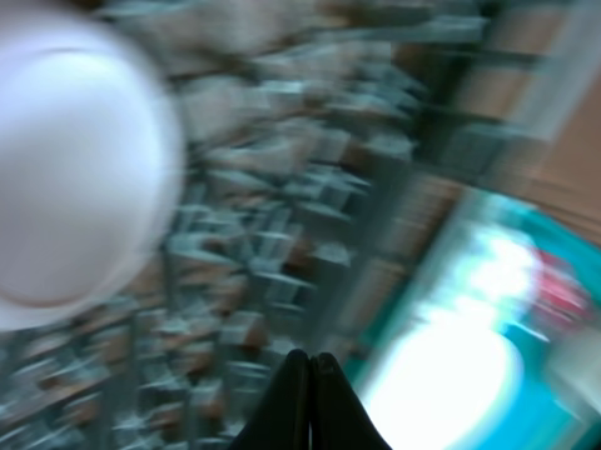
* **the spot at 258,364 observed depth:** 30cm
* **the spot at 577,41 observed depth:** 17cm
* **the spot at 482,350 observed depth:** 39cm
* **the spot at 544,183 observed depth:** 35cm
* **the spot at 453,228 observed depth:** 20cm
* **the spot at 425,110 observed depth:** 23cm
